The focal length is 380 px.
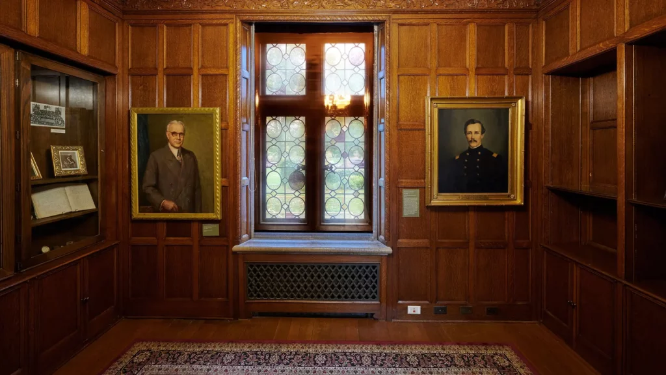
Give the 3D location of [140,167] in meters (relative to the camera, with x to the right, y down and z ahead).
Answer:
(-1.80, -0.19, 3.60)

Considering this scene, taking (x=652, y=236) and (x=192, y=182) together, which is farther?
(x=192, y=182)

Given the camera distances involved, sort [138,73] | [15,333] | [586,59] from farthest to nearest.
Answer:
[138,73] > [586,59] > [15,333]

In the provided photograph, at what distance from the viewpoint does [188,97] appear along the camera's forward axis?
3.61 metres

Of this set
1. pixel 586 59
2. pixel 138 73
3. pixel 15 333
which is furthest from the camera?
pixel 138 73

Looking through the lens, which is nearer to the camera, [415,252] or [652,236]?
[652,236]

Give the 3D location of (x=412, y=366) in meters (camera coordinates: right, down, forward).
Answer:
(0.58, 1.32, 2.84)

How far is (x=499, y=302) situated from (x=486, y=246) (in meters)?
0.54

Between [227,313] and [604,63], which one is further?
[227,313]

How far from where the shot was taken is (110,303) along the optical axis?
3514mm

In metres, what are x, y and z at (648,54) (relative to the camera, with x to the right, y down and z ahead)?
(2.03, -0.85, 2.47)

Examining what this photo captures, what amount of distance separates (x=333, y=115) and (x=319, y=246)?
1.39m

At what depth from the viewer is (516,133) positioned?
3508mm

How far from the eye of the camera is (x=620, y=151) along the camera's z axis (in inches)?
100

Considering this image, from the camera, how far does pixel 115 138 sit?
356 centimetres

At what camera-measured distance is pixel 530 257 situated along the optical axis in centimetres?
363

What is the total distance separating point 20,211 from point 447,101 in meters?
3.38

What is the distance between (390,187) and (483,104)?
113 cm

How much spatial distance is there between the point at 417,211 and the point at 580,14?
6.67 ft

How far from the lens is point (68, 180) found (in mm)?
3041

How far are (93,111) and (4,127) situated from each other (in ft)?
3.11

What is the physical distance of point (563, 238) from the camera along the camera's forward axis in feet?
11.5

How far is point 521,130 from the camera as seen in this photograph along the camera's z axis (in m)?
3.49
